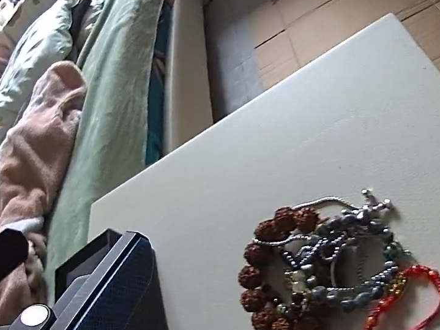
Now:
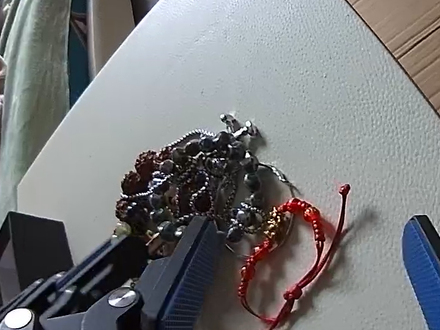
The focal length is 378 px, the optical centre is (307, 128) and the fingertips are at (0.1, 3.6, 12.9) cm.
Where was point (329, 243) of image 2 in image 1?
out of view
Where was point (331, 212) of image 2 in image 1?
out of view
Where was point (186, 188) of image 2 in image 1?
[333, 248]
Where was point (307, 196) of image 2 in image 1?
[429, 264]
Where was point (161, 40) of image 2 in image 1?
[295, 113]
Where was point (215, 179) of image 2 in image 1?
[353, 241]
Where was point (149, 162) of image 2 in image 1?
[289, 217]
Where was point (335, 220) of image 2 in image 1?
out of view
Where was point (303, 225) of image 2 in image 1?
[420, 286]
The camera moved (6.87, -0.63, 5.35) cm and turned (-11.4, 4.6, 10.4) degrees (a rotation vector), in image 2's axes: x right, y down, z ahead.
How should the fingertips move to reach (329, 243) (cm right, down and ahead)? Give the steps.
In image 1: out of view, so can't triangulate
Depth by eye ≈ 16.3 cm
Right of the camera ≈ 1.0 cm
Down from the camera ≈ 5.1 cm
Offset = (right, down, depth) - fingertips = (1.0, 5.1, 16.3) - (0.1, 3.6, 12.9) = (0.9, 1.5, 3.4) cm
Between the fingers? no
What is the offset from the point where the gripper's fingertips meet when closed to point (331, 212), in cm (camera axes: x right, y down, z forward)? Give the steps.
In image 1: out of view, so can't triangulate
Depth by eye ≈ 16.7 cm
Right of the camera = (x - centre x) · depth / focal length = (331 - 307) · 16.7 / 378 = 1.1 cm
Down from the camera = (y - centre y) · depth / focal length = (212 - 128) · 16.7 / 378 = 3.7 cm
Offset = (right, down, depth) - fingertips = (1.1, 3.7, 16.7) - (0.1, 3.6, 12.9) = (1.0, 0.1, 3.8) cm
Between the fingers? no
